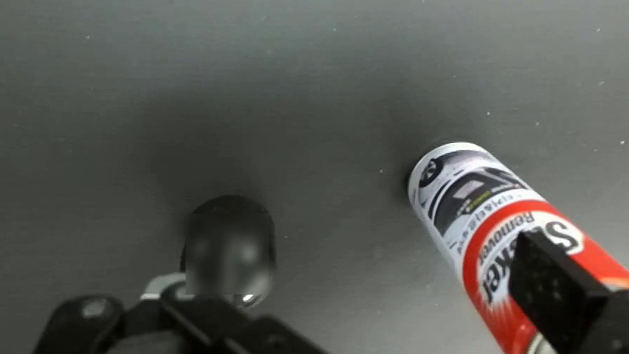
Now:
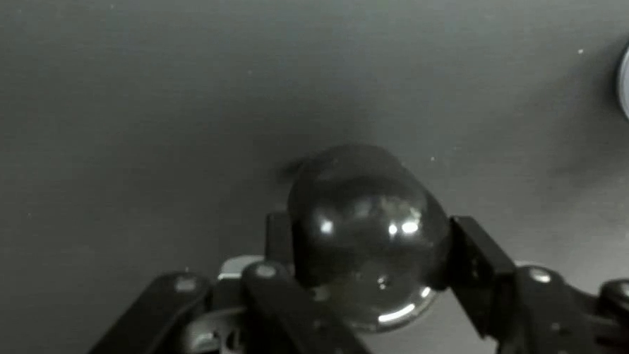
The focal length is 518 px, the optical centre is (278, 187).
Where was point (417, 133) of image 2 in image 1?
[275, 219]
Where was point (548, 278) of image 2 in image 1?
on the gripper
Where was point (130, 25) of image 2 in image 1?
[75, 150]
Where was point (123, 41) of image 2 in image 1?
[71, 160]
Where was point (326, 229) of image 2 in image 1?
hidden
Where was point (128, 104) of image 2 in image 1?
[75, 199]
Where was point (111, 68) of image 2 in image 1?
[63, 176]
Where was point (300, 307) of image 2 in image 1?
on the gripper
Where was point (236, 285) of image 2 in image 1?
on the gripper
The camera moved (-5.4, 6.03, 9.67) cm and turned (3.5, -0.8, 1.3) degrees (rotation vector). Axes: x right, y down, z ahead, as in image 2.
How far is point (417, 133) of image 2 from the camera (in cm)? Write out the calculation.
Same point in image 1: (275, 219)
Lens distortion: small
Corrected for the turn = (275, 219) rotated by (-3.5, 0.8, -1.3) degrees = (283, 251)
Disparity in x = 283 - 417 = -134 px
Pixels from centre = 283 - 278 = 5 px
Depth = (focal length × move right - pixels from centre × move ahead) / disparity = (518 × (-5.4) - 5 × 9.67) / (-134) = (-2797.2 - 48.35) / (-134) = -2845.55 / (-134) = 21.2 cm
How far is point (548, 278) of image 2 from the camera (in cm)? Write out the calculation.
Same point in image 1: it moves with the camera, so can't triangulate
Depth ≈ 12.3 cm
